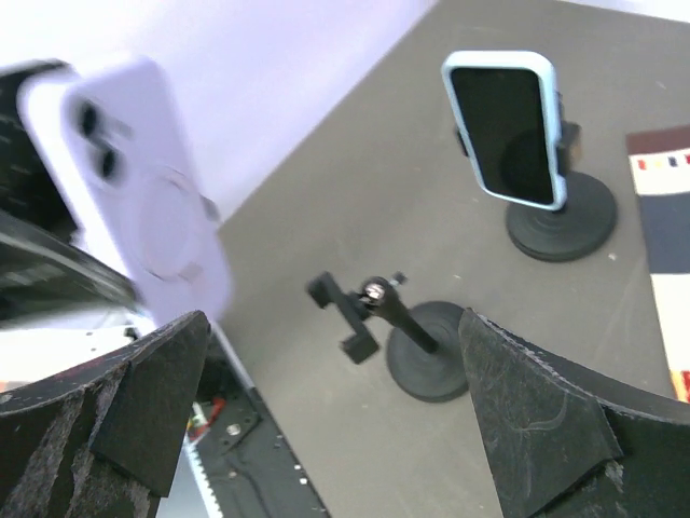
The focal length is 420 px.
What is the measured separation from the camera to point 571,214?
0.452m

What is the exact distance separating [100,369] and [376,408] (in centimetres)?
42.0

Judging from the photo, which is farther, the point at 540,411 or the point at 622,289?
the point at 622,289

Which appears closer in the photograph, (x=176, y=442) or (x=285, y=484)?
(x=176, y=442)

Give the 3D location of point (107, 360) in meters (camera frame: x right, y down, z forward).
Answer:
(-0.055, 0.023, 0.098)

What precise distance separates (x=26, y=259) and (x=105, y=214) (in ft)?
0.145

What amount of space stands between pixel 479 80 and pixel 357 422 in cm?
37.0

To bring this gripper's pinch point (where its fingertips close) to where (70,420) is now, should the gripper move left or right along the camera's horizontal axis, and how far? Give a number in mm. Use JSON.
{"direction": "left", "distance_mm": 44}

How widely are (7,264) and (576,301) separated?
1.500 feet

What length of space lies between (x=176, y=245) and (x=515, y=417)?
0.561 feet

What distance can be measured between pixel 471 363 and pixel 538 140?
0.760 ft

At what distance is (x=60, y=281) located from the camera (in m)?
0.188

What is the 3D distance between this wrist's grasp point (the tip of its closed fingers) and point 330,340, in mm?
404

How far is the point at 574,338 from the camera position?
414 mm

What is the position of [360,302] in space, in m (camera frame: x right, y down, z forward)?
(0.012, 0.031, 0.329)

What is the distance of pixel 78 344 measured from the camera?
46.5 cm

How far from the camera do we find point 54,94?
15.0 cm

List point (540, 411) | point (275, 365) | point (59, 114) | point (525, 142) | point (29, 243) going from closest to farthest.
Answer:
point (540, 411)
point (59, 114)
point (29, 243)
point (525, 142)
point (275, 365)

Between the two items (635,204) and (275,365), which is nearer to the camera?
(635,204)

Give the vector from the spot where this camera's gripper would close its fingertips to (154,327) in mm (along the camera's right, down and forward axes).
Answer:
(-86, 10, 49)

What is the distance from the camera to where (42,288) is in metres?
0.191

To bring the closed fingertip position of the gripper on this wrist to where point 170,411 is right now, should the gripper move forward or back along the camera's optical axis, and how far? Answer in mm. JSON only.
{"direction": "back", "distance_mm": 33}

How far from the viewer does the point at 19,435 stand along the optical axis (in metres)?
0.062

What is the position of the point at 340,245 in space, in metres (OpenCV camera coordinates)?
(-0.007, -0.024, 0.607)

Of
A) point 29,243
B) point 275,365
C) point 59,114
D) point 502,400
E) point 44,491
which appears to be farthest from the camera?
point 275,365

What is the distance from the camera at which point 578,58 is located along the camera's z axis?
557 millimetres

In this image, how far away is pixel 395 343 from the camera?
0.488m
